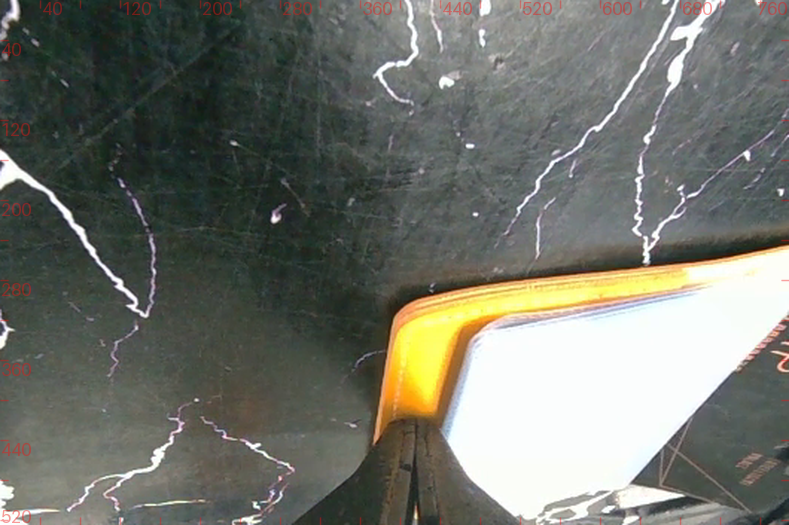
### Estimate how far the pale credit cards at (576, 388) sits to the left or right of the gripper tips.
right: 3.7 cm

